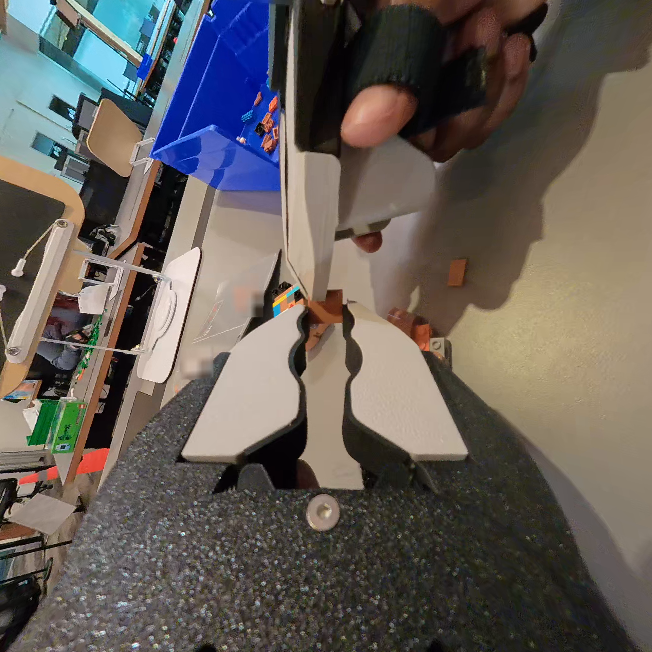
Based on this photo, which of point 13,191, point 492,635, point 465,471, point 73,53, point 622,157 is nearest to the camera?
point 492,635

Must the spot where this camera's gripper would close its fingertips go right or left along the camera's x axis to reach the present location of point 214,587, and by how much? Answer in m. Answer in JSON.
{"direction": "left", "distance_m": 0.016}

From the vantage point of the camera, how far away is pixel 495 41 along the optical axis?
0.107 metres

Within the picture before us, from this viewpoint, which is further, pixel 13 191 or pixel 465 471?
pixel 13 191

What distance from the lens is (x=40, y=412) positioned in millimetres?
1448

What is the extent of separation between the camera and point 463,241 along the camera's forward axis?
16.3 centimetres

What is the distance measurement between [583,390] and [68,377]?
9.131 ft

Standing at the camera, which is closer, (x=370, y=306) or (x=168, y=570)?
(x=168, y=570)

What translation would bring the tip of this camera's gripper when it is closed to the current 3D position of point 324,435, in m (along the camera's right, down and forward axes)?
(-0.001, 0.087, 0.049)

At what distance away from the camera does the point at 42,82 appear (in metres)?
4.833

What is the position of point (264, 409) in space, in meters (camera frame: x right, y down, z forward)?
(-0.017, 0.023, 0.074)

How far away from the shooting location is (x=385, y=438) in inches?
2.62

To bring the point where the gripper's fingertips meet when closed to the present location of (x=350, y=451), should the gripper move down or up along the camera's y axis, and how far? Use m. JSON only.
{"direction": "down", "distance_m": 0.045}

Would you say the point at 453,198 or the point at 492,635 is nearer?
the point at 492,635

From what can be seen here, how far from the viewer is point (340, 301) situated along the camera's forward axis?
0.126m

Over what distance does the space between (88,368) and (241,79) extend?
1.756m

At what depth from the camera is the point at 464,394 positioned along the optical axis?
7.8 centimetres

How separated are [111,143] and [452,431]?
2170 mm

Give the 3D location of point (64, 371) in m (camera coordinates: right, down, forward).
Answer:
(-1.855, 0.324, 1.942)

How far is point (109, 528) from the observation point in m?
0.051

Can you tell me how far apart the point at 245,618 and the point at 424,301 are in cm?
16.0

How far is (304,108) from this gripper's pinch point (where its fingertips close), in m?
0.083

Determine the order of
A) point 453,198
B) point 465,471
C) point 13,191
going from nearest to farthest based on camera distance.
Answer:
point 465,471 → point 453,198 → point 13,191

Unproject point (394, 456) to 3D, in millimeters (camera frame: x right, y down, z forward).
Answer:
(16, 31, 65)

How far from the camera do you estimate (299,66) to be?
0.079m

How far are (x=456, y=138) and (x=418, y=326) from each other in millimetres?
95

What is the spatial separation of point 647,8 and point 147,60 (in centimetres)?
599.9
